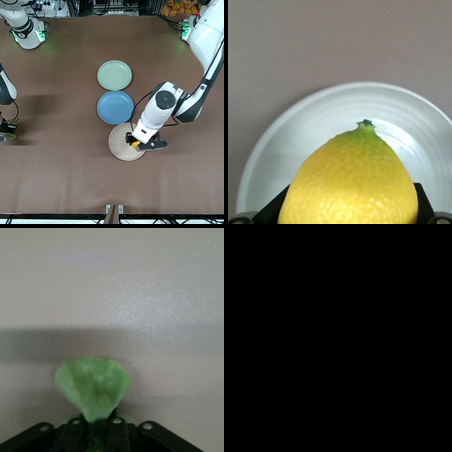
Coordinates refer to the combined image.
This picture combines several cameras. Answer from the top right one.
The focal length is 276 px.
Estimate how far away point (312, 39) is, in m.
0.242
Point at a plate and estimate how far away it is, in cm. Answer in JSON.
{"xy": [439, 138], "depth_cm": 24.5}
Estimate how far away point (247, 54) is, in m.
0.230
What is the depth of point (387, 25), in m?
0.257
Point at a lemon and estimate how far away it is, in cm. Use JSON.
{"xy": [348, 198], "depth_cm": 10.3}
